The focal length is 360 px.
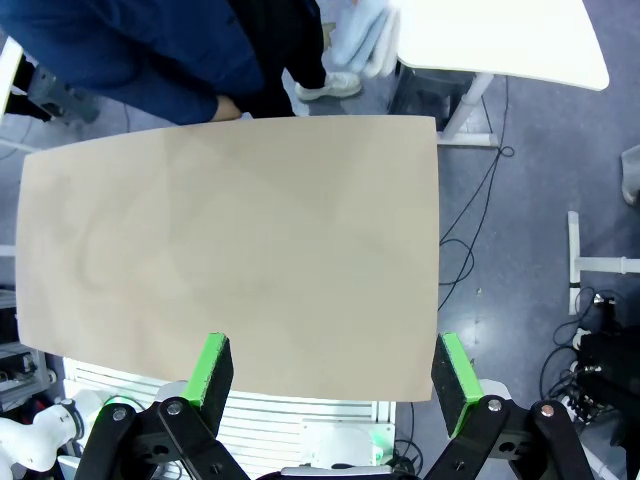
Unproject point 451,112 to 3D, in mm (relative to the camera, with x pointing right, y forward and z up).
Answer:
(536, 1359, 560)

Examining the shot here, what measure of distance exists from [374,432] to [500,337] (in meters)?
0.993

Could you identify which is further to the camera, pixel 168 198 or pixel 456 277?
pixel 456 277

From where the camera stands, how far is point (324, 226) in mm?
732

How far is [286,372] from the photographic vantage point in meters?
0.731

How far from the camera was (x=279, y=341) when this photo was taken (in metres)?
0.734

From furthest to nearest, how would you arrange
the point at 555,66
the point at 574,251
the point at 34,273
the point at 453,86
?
the point at 574,251 > the point at 453,86 > the point at 34,273 > the point at 555,66

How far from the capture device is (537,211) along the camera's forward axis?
4.990 feet

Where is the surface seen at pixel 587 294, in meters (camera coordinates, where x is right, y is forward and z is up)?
(1.335, 1.464, -0.232)

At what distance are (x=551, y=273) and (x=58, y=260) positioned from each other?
6.430ft

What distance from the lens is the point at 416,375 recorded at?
0.698 meters

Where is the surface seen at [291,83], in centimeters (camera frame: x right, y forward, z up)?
(-14.9, 166.9, 81.7)

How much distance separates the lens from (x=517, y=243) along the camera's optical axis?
152.9 cm

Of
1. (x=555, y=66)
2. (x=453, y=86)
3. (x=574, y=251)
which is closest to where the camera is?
(x=555, y=66)

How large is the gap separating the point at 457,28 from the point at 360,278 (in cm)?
63.8

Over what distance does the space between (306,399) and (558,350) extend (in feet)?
4.485

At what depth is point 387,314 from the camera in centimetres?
71.0

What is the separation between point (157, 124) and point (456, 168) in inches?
60.86

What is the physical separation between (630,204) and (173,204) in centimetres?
215.0

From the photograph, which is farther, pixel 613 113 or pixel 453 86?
pixel 613 113

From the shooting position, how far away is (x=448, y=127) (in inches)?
55.67

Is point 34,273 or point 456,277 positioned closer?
point 34,273

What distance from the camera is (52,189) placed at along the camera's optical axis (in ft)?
2.705
